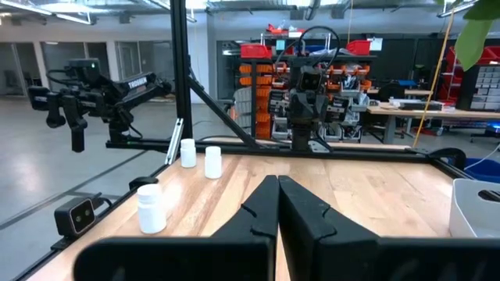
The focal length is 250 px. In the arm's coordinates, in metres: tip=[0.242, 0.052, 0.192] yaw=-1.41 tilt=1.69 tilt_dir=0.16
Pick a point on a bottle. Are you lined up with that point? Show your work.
Bottle: pixel (151, 211)
Spot straight below the gripper: below the picture
Offset right in the picture ~ -0.166 m
Offset up in the picture ~ 0.256 m
Picture right, in the arm's axes = (cos(yaw), sin(yaw)) = (cos(-1.41), sin(-1.41)) = (0.160, -0.987)
Picture up, in the arm's axes = (-sin(yaw), cos(yaw)) = (0.987, 0.160)
Move = offset right * picture right + offset up * picture up = -0.166 * (0.160, -0.987) + 0.256 * (0.987, 0.160) = (0.226, 0.205) m
Target = tip + move = (0.242, 0.052) + (0.226, 0.205) = (0.468, 0.257) m
Length of the move = sqrt(0.226**2 + 0.205**2) = 0.305 m
Lined up (within 0.02 m)? 0.305 >= 0.02, so no
